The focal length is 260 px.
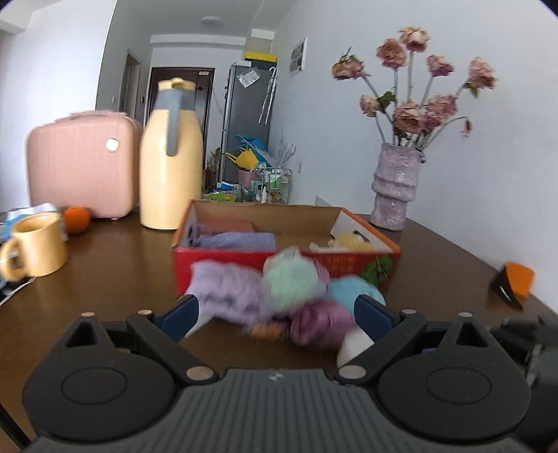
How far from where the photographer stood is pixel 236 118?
286.7 centimetres

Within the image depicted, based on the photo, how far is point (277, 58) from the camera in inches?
106.57

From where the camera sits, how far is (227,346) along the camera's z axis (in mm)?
253

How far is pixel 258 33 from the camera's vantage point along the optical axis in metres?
2.935

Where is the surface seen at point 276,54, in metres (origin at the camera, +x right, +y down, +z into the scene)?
(-0.025, -2.324, 2.795)

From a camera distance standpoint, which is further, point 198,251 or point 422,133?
point 422,133

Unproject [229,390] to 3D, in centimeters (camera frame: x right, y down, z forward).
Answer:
(-1.1, 3.6, 5.2)

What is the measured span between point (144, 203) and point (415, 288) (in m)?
0.551

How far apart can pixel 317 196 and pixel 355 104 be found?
0.668 metres

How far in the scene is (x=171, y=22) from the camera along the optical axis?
268.8 cm

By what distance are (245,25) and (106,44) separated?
2140 mm

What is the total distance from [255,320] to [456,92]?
0.878 meters

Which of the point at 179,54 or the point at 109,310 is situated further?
the point at 179,54

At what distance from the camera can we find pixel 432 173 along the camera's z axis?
761 millimetres

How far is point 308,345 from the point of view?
24.4 cm

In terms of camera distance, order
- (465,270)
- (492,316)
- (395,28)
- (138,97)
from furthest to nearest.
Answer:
(138,97), (395,28), (465,270), (492,316)

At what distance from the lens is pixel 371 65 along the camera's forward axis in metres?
1.048

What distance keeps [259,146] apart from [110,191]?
7.613 ft

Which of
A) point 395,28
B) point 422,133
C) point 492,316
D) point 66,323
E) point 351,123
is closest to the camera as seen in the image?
point 66,323

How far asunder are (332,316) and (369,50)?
4.475 ft

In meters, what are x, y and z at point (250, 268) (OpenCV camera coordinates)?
(-0.033, 0.042, 0.315)

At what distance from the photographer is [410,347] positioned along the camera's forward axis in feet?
0.243

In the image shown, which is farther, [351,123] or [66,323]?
[351,123]
